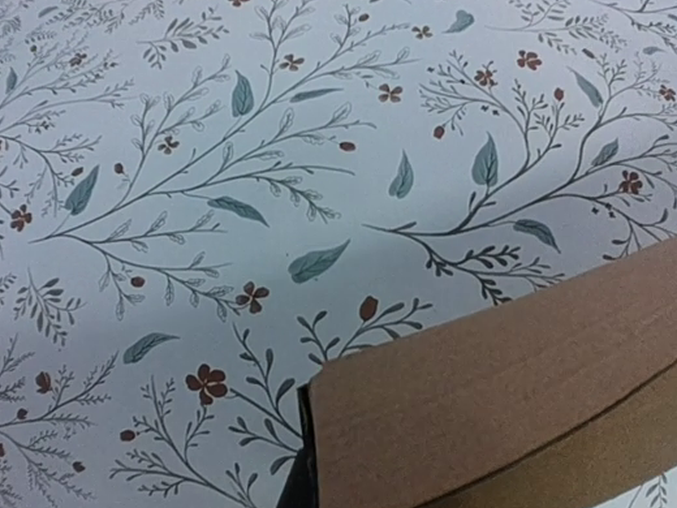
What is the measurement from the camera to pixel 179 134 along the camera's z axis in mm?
236

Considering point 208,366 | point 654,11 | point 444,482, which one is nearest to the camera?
point 444,482

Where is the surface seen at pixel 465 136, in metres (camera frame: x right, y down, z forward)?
(0.068, -0.062, 0.224)

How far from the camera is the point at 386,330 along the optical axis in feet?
0.647

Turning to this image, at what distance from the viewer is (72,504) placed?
0.177 metres

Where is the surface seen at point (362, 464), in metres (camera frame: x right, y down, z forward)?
(0.005, 0.039, 0.077)

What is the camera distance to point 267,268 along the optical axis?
0.209 meters

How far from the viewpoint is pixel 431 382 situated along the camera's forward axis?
0.094 meters

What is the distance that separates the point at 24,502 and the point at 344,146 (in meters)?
0.267

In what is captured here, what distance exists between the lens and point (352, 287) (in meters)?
0.204

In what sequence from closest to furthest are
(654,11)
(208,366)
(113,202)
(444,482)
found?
(444,482) → (208,366) → (113,202) → (654,11)

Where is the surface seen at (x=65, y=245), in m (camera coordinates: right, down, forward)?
(-0.155, -0.004, 0.220)

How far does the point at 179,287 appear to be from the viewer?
0.685ft

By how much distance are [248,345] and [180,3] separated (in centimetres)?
24.7

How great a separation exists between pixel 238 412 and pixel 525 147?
19.6 centimetres

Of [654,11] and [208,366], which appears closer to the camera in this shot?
[208,366]

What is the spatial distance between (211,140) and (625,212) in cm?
23.1

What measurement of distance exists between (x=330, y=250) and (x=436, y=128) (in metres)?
0.088

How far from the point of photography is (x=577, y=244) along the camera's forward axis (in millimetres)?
203

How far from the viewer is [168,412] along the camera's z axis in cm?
19.1

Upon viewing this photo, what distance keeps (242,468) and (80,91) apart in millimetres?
258

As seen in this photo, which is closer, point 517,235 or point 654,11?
point 517,235

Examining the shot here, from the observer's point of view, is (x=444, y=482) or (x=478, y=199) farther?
(x=478, y=199)
